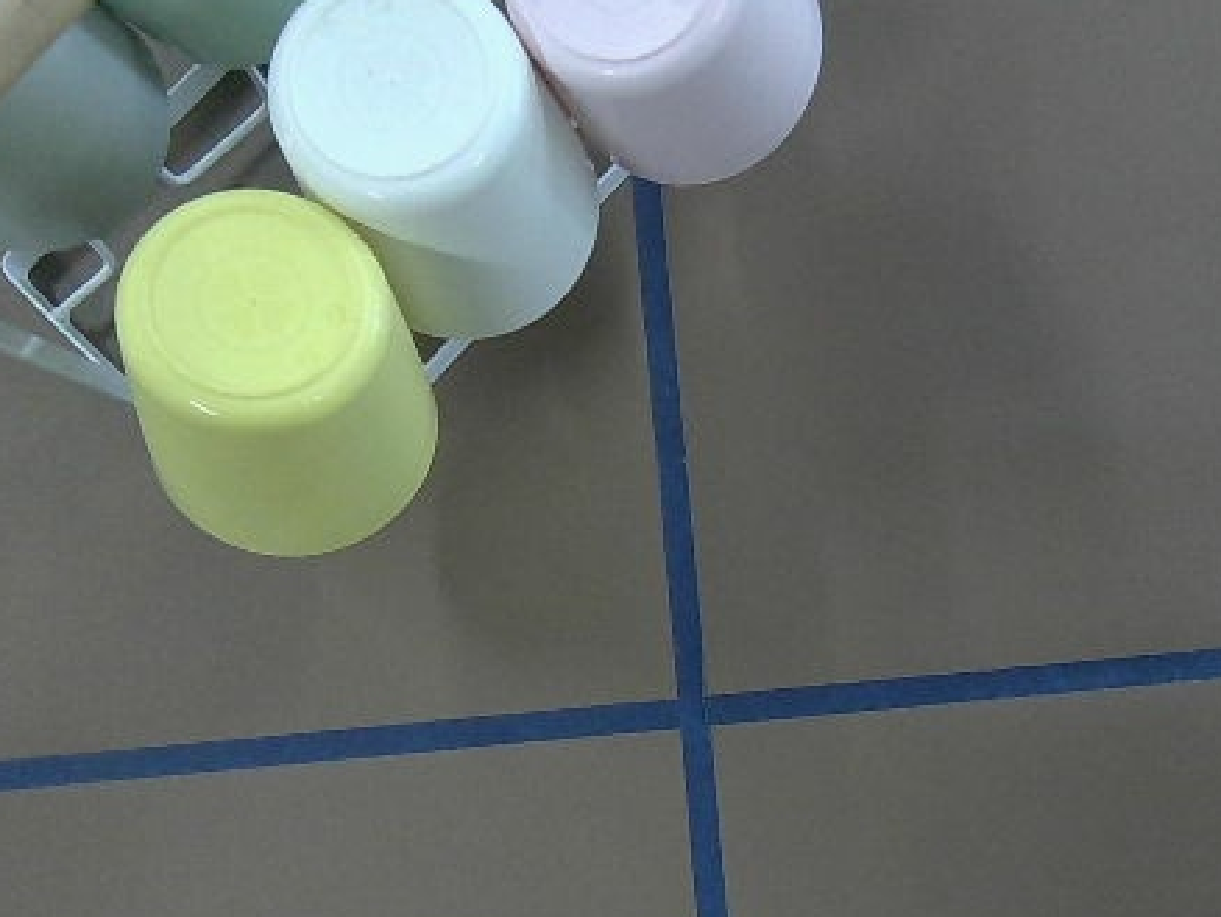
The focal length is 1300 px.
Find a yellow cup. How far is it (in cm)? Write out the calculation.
Position in the image: (282, 397)
Opposite edges: (140, 416), (405, 328)
Span in the image = sqrt((405 - 140)**2 + (416 - 328)**2) = 279 px
Real span ~ 6.1 cm
Distance from the camera = focal length * real span / span in the image = 1300 * 6.1 / 279 = 28.4 cm
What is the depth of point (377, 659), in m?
0.428
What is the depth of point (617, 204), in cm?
43.8
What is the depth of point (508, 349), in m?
0.435
